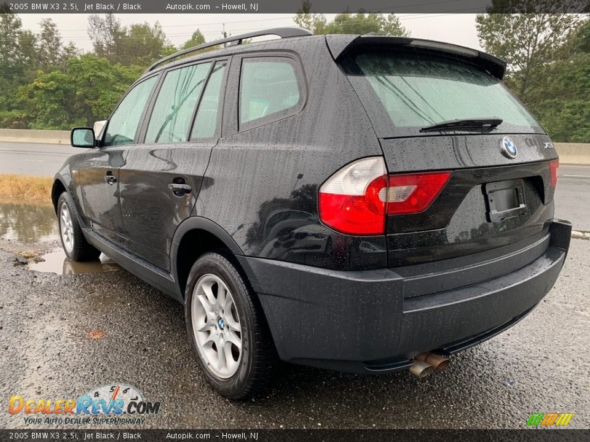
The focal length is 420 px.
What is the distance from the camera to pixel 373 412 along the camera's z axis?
7.05ft

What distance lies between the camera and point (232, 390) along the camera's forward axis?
214 centimetres

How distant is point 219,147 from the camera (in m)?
2.28

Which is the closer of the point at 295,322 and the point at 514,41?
the point at 295,322

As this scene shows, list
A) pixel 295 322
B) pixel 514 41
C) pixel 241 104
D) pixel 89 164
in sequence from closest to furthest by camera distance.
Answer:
pixel 295 322 → pixel 241 104 → pixel 89 164 → pixel 514 41

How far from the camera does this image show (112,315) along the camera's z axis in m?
3.25

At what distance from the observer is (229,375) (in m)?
2.20

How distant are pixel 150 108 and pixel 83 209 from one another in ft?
4.92

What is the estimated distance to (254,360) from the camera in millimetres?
2010

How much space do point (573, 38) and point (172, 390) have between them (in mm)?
31183

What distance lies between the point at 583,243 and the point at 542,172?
3884 mm

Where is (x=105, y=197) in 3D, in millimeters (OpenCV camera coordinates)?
(-1598, -199, 3529)

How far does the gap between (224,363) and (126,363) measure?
2.37 ft

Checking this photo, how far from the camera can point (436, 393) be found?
2.31 metres

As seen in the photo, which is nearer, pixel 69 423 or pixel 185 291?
pixel 69 423

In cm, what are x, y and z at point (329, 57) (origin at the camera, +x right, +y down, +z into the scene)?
(16, -75, 192)

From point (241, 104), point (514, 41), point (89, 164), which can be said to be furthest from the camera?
point (514, 41)

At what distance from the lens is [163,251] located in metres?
2.72

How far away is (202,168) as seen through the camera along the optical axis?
2.32m

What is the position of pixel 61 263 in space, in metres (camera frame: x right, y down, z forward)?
(-2.52, 0.46, 4.50)

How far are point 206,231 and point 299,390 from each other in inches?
40.4

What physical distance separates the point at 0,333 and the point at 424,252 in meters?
2.92
